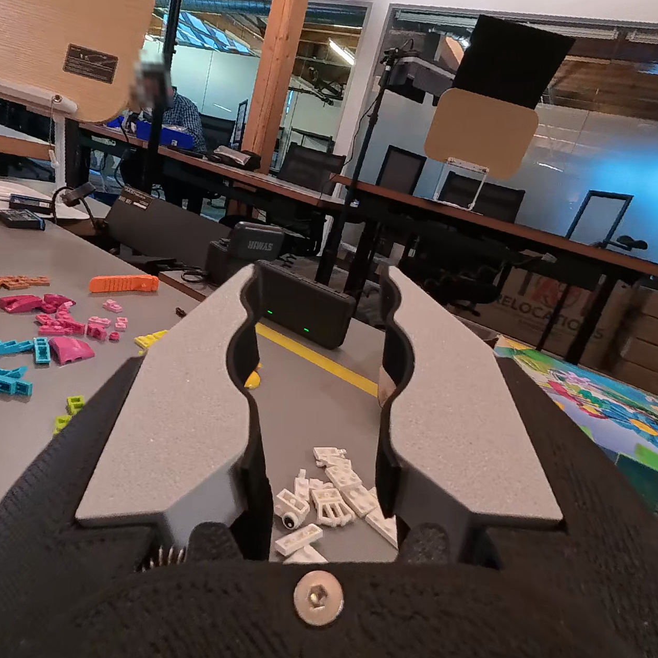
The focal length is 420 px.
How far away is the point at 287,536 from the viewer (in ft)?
0.675

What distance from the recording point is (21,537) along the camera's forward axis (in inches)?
2.42

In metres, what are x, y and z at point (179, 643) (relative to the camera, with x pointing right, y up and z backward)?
(-0.017, -0.035, -0.048)

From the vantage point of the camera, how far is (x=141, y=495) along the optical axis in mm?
67

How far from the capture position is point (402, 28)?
12.188 ft

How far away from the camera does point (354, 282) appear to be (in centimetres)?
213.4

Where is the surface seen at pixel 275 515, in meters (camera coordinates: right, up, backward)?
(-0.028, -0.096, -0.223)

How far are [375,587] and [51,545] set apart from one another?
4.6cm

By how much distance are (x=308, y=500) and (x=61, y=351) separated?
0.199 meters

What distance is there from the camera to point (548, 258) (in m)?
1.429

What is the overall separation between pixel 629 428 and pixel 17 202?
75.5 centimetres

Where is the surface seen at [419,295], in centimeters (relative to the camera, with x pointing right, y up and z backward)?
(2.5, 1.0, -11.6)

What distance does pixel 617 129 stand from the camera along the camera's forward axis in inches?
121.56

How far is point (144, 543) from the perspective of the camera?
0.201 feet

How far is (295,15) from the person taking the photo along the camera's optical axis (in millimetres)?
2689
